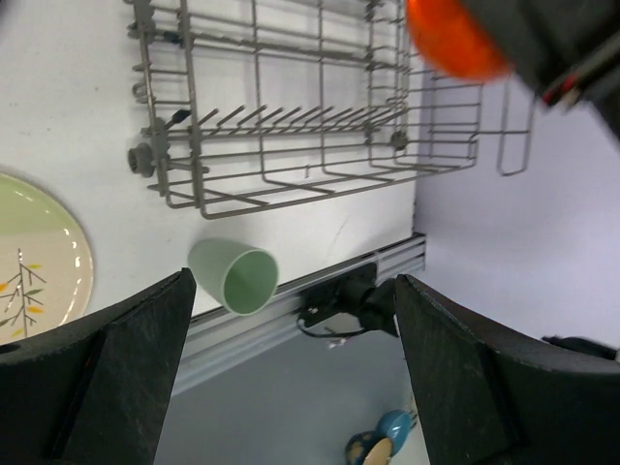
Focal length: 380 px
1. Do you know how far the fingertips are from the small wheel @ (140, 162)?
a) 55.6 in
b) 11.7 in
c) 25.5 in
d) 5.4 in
b
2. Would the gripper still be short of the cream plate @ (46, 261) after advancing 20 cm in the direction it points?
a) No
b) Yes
a
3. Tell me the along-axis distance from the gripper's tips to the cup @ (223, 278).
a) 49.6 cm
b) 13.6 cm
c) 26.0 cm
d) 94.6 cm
b
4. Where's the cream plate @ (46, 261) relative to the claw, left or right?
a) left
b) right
a
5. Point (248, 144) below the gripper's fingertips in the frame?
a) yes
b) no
b
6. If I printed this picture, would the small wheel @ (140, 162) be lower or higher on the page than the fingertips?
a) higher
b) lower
a
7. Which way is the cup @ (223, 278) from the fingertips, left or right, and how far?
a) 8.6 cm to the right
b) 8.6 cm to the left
b
